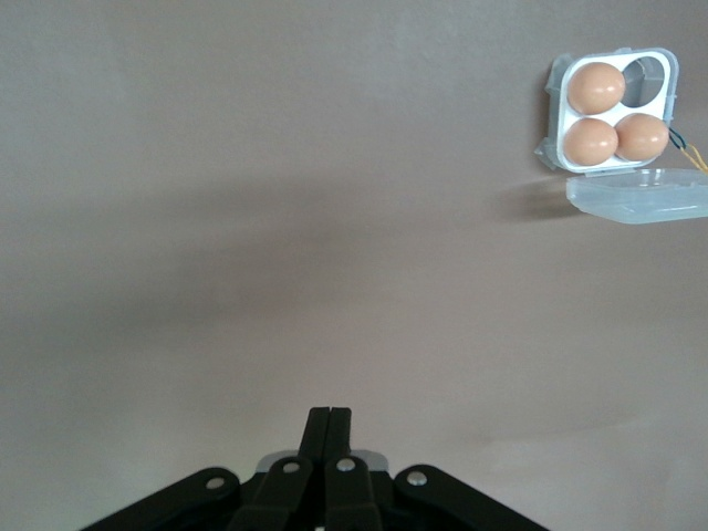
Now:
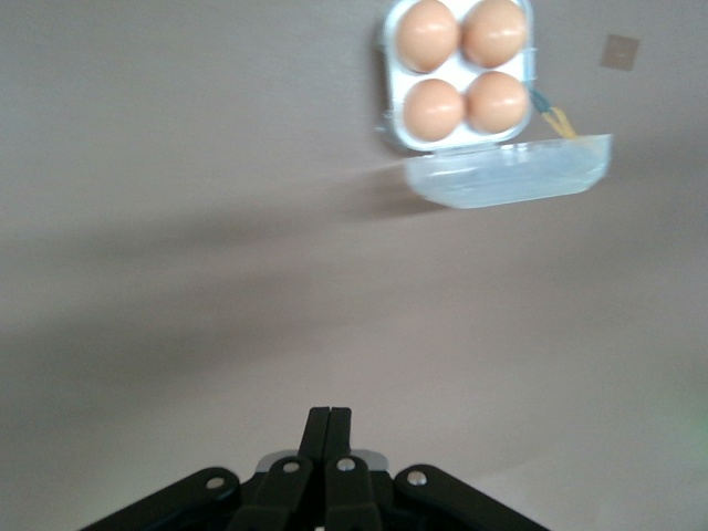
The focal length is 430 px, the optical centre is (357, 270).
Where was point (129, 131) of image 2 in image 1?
[352, 147]
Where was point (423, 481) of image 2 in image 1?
on the gripper
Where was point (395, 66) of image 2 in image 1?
[563, 107]
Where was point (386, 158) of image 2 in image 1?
[538, 174]
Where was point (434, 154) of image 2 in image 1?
[586, 175]
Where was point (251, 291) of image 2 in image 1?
[420, 272]
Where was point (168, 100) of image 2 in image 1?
[384, 125]
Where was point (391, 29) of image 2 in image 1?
[565, 80]
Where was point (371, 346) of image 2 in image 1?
[503, 320]
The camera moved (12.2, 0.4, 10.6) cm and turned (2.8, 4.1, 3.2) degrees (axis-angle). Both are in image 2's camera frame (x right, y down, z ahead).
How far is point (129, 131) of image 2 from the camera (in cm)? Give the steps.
Same point in image 1: (352, 147)
Lens distortion: small
With the camera's turn undone = (352, 147) rotated by (-2.8, -4.1, -3.2) degrees = (315, 170)
Shift in x = 315 - 129 = 186 px
Pixels from centre = 315 - 357 = -42 px
Depth = (focal length * move right - pixels from centre * move ahead) / shift = (430 * 12.2 - (-42) * 10.6) / 186 = (5246 - (-445.2)) / 186 = 5691.2 / 186 = 30.6 cm
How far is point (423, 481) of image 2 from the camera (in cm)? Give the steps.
Same point in image 1: it moves with the camera, so can't triangulate
Estimated depth ≈ 10.7 cm
